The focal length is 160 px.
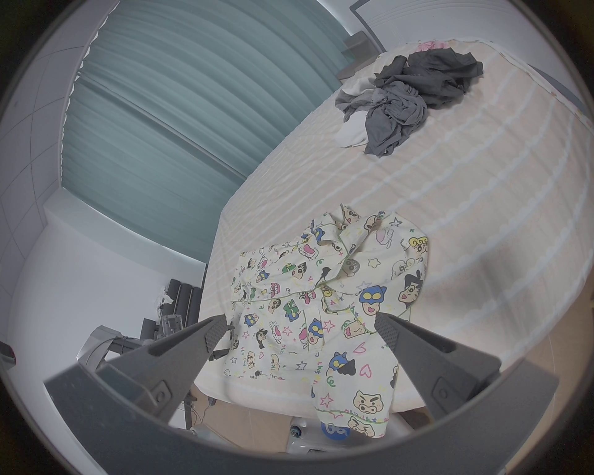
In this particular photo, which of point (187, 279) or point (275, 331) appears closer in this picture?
point (275, 331)

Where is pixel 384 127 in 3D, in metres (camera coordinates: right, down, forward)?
(0.217, -0.271, 0.317)

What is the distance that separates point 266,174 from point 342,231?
2.708 feet

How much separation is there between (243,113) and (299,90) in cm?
51.6

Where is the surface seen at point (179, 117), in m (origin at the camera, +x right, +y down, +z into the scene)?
(-1.032, -1.061, 1.000)

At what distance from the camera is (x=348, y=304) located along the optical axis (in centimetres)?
27.5

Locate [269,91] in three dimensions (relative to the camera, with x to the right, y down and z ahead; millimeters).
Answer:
(-223, -1217, 1036)

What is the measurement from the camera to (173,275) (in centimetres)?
193.9

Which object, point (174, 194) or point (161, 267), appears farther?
point (161, 267)

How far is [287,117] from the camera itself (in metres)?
1.224

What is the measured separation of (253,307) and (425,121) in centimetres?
73.1

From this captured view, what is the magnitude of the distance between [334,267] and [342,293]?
0.052 meters

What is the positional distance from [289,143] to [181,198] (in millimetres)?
1451

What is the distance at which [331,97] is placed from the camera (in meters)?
0.854

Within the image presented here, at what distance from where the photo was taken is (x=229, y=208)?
1.284m

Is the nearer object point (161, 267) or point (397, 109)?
point (397, 109)

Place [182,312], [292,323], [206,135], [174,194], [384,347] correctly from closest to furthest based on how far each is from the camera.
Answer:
[384,347] → [292,323] → [206,135] → [174,194] → [182,312]

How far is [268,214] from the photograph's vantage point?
684mm

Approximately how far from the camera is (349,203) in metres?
0.384

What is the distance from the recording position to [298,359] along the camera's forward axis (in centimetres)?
28.1

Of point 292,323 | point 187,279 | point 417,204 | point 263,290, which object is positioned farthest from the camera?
point 187,279

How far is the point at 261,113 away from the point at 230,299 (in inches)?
56.80

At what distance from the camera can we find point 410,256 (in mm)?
233
